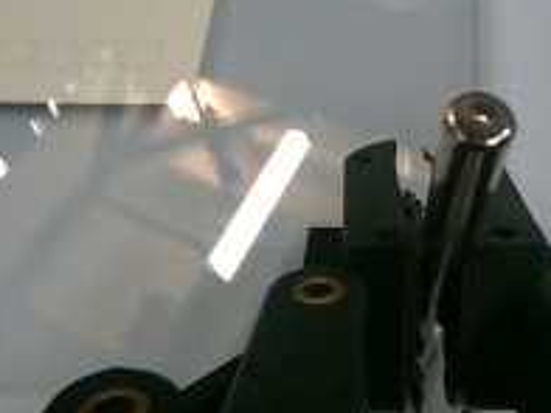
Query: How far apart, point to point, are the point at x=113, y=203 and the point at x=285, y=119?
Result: The 3D distance between the point at x=113, y=203 and the point at x=285, y=119 comes to 4.3 centimeters.
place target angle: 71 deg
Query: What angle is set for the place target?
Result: The place target angle is set to 71 degrees.
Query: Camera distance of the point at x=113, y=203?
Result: The image puts the point at x=113, y=203 at a depth of 14.0 centimeters.
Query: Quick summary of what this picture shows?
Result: A black gripper with a shiny metal cylinder between its jaws, over a pale reflective surface.
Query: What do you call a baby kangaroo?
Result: A joey
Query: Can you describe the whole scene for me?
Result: Black gripper parts with brass-coloured rings come in from the bottom, and a shiny metal cylinder stands upright between two black jaws at the right. Behind them is a pale, glossy surface with a bright white streak and some smaller glints of light. A flat beige item with a row of faint box outlines sits at the top left.
